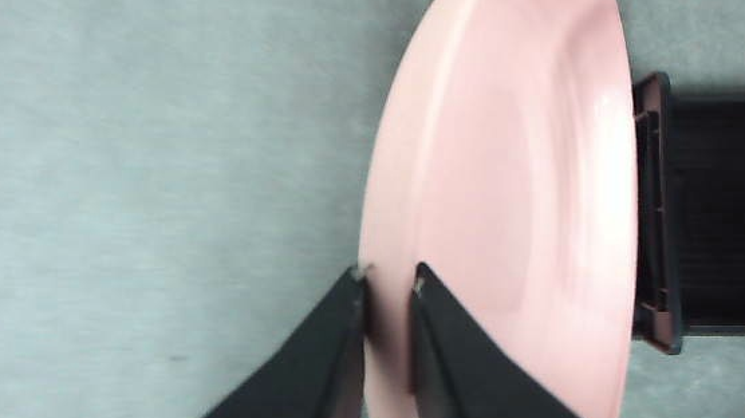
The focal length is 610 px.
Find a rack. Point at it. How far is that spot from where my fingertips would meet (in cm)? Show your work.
Where the fingertips would meet: at (394, 285), depth ~ 12.3 cm
Rack: at (734, 211), depth ~ 29.2 cm
Ahead = object depth - fingertip depth = 29.2 - 12.3 = 16.9 cm
Right of the fingertips ~ 16.4 cm
Down from the fingertips ~ 0.5 cm
Total distance = sqrt(ahead**2 + right**2 + down**2) = sqrt(16.9**2 + 16.4**2 + 0.5**2) = 23.6 cm
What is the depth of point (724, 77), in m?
0.310
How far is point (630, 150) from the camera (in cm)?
24.3
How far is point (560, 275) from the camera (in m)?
0.230
